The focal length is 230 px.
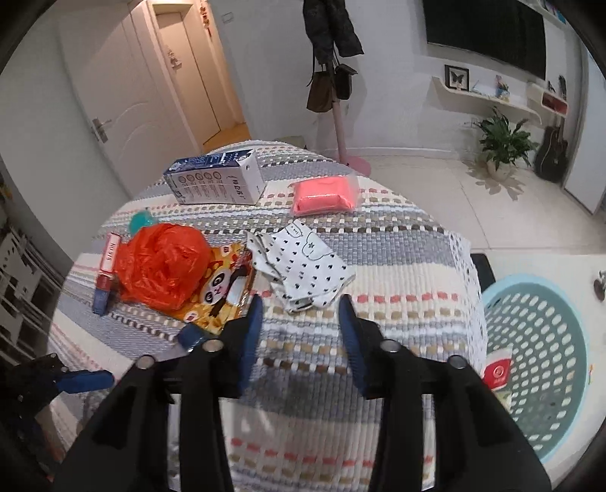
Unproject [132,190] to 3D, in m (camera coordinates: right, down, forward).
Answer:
(-1.261, -0.419, 1.367)

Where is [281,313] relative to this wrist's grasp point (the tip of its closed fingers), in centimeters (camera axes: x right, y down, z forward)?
(-1.7, 1.6, 5.0)

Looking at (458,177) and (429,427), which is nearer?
(429,427)

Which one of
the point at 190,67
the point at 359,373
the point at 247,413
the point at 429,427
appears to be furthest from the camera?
the point at 190,67

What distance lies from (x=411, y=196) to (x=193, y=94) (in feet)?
8.95

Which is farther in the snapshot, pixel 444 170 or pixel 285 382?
pixel 444 170

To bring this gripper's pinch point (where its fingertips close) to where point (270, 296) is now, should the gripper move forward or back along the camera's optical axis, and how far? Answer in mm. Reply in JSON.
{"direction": "forward", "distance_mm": 61}

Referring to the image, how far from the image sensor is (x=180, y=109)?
181.0 cm

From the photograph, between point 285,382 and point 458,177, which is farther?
point 458,177

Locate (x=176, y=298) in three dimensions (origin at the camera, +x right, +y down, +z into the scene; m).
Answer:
(-0.107, 0.044, 0.175)

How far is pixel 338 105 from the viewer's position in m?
1.19

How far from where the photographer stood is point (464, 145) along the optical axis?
1.36m

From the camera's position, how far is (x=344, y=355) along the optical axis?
150mm

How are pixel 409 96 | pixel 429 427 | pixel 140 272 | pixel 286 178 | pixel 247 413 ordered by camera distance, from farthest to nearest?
pixel 409 96
pixel 286 178
pixel 140 272
pixel 247 413
pixel 429 427

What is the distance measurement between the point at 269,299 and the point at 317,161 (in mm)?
198

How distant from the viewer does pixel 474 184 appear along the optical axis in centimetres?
125.6

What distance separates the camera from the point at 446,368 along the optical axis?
2.54 inches

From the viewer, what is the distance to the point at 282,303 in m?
0.18

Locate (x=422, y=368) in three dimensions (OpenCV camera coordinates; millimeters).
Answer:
(43, 44, 68)

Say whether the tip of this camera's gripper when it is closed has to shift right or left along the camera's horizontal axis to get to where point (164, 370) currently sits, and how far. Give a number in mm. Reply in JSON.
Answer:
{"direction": "left", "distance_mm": 50}

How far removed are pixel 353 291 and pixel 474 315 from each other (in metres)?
0.11

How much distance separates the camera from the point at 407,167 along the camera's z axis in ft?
4.87

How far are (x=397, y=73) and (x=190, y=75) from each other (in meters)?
2.46

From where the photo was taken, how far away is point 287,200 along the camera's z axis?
26.1cm

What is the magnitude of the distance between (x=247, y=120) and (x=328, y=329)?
1.82 metres

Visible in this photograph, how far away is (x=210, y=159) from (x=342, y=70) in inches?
46.50

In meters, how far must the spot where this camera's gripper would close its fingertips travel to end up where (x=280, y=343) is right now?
0.05
